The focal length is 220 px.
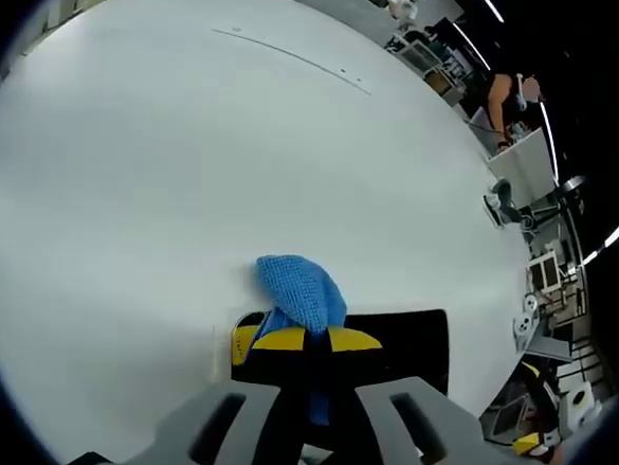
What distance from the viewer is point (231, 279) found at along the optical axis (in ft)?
0.441

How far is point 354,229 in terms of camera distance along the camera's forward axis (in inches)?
7.78

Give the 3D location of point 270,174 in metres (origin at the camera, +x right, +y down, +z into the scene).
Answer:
(-0.032, -0.047, 0.177)

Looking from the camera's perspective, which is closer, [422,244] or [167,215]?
[167,215]

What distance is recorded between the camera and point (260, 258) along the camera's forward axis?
0.133 meters

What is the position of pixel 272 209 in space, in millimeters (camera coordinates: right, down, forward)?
(-28, -18, 167)

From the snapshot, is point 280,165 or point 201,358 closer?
point 201,358

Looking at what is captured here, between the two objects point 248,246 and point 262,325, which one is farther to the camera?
point 248,246

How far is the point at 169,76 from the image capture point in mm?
164

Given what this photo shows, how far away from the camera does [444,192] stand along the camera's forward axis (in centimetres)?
33.7

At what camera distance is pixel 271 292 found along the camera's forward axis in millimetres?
126

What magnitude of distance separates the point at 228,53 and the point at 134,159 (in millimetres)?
209

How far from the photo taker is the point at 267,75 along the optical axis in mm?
230

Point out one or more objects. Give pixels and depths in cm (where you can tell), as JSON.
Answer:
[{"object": "mirror", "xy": [410, 345]}, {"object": "blue cleaning cloth", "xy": [302, 292], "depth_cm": 11.9}]

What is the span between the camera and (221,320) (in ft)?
0.400

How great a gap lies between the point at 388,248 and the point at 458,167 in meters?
0.421

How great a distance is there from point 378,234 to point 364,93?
0.278m

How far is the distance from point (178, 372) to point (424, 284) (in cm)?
24.1
